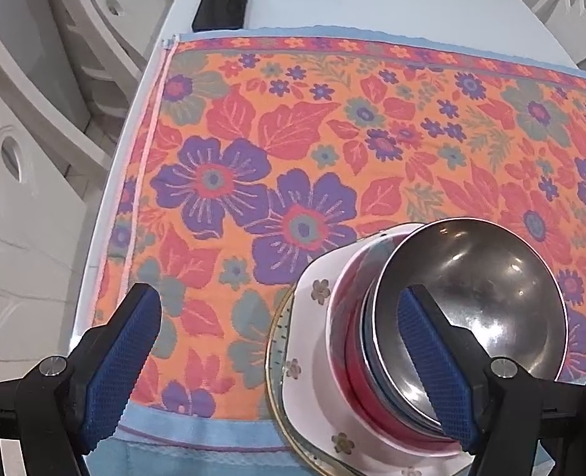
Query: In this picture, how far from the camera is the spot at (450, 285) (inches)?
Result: Estimated at 7.9 inches.
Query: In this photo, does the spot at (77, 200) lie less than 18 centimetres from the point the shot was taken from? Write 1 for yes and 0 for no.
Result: 0
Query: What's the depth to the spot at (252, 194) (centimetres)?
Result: Somewhere near 35.3 centimetres.
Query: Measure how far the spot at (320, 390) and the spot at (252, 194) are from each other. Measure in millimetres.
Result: ~190 millimetres
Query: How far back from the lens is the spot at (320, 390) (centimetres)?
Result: It's about 23.5 centimetres away.
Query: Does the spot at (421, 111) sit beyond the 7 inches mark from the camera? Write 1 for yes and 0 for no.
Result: 1
